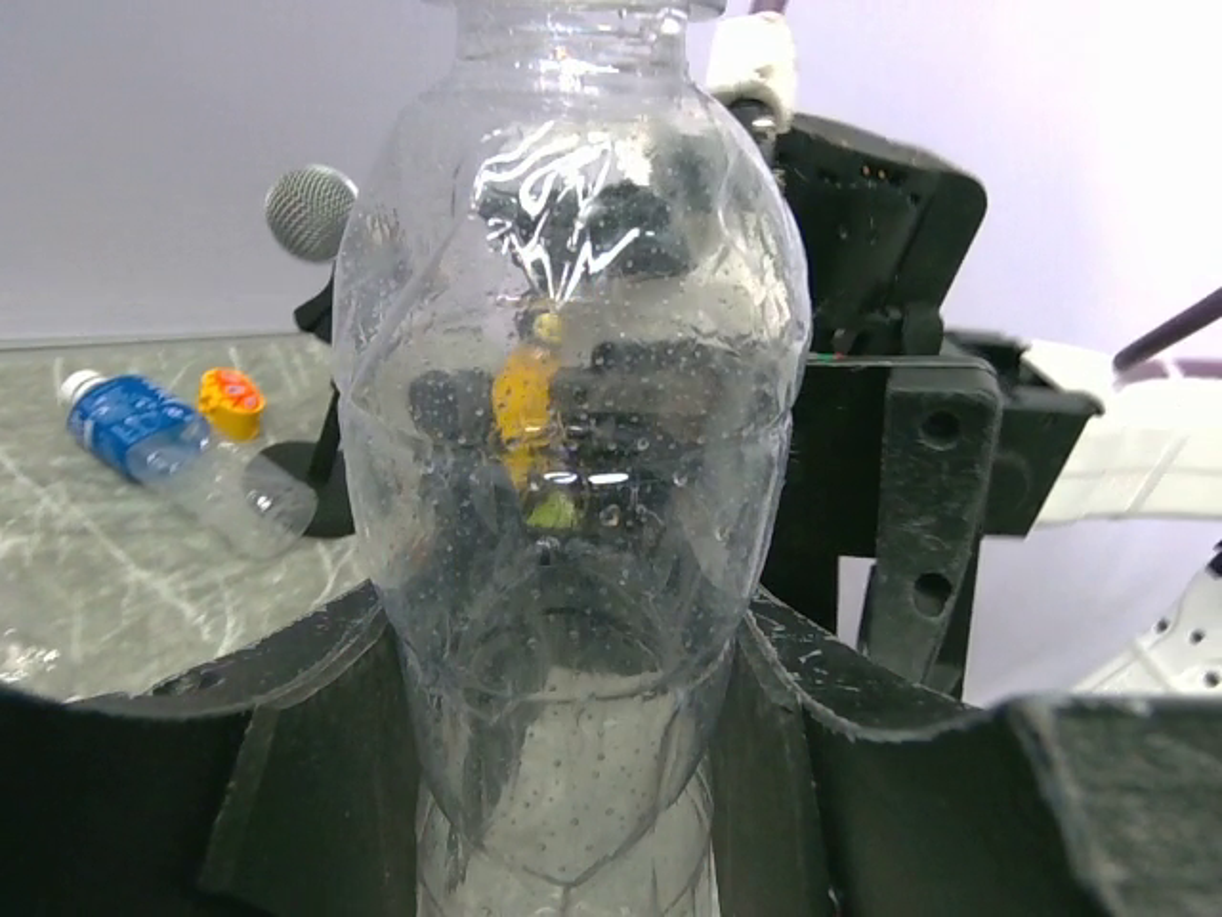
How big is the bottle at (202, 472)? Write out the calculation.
Actual size ~ 21.5 cm
Endpoints: (65, 379), (299, 537)
Size in the image = sqrt((299 - 65)**2 + (537 - 379)**2) = 282 px
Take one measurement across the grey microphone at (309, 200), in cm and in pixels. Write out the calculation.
Actual size ~ 5.0 cm
Endpoints: (291, 255), (321, 166)
Size in the image = sqrt((321 - 291)**2 + (255 - 166)**2) = 94 px
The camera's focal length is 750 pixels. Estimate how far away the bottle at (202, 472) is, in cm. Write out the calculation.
Distance from the camera = focal length * actual size / size in the image = 750 * 21.5 / 282 = 57.2 cm
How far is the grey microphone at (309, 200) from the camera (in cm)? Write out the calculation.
Distance from the camera = focal length * actual size / size in the image = 750 * 5.0 / 94 = 39.9 cm
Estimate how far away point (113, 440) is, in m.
0.530
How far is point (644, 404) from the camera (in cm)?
6.8
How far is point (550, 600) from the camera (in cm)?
7.4
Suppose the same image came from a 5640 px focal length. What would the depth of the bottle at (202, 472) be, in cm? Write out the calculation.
Distance from the camera = focal length * actual size / size in the image = 5640 * 21.5 / 282 = 430.0 cm
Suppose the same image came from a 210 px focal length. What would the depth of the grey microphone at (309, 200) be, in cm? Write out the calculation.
Distance from the camera = focal length * actual size / size in the image = 210 * 5.0 / 94 = 11.2 cm
